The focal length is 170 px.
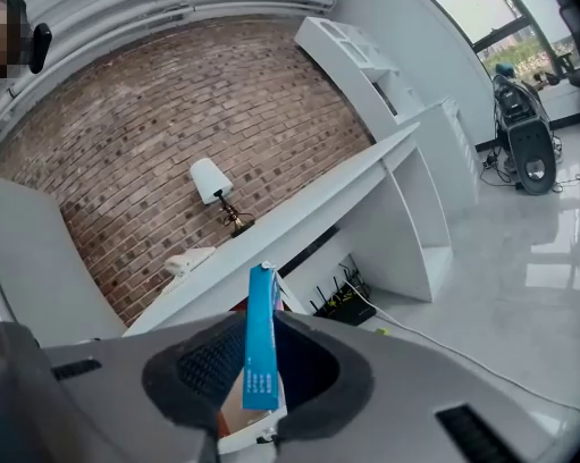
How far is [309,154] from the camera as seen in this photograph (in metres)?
1.078

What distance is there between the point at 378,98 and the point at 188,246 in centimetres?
161.3

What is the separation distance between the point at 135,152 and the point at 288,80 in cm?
117.8

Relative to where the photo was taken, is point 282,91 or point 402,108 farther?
point 402,108

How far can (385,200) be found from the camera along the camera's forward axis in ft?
2.057

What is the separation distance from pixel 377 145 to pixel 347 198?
0.495 meters

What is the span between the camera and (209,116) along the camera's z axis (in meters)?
0.814

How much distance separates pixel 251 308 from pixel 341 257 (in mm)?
917

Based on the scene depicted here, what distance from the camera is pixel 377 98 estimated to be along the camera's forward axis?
1044 mm

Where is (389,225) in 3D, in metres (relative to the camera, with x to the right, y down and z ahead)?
(0.414, -0.025, 0.677)

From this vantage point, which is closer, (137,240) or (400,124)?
(137,240)

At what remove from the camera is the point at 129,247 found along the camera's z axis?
628mm

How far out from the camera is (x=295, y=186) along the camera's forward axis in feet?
3.353

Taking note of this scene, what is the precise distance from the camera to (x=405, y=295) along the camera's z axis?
2.710 ft

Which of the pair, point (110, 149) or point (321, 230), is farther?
point (110, 149)

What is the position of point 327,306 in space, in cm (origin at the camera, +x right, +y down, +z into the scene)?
(23.5, 45.5, 100.0)

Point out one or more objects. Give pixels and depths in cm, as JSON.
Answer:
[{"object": "box", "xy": [262, 338], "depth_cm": 9.5}]

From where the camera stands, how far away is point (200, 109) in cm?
79.0
